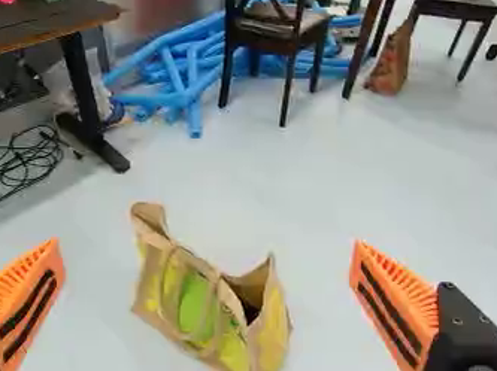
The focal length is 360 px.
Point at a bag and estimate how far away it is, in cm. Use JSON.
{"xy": [388, 76], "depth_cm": 200.9}
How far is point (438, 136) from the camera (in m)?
1.768
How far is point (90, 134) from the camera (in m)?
1.559
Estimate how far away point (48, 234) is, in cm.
128.1
